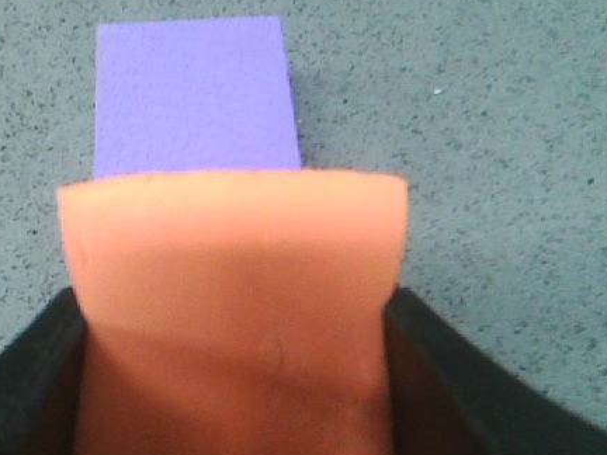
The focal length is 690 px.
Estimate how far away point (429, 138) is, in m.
0.274
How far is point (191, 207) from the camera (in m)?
0.107
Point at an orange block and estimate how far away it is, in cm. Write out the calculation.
Location: (235, 289)
Edge pixels: (86, 356), (384, 356)
Apparent size = 384 - 86 = 298 px
Real size ≈ 4.6 cm
Depth = focal length * real size / apparent size = 690 * 4.6 / 298 = 10.7 cm
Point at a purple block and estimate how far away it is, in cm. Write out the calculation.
Location: (194, 94)
Edge pixels: (96, 101), (290, 92)
Apparent size = sqrt((290 - 96)^2 + (101 - 92)^2) = 194 px
Real size ≈ 6.0 cm
Depth = focal length * real size / apparent size = 690 * 6.0 / 194 = 21.3 cm
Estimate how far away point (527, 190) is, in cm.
26.2
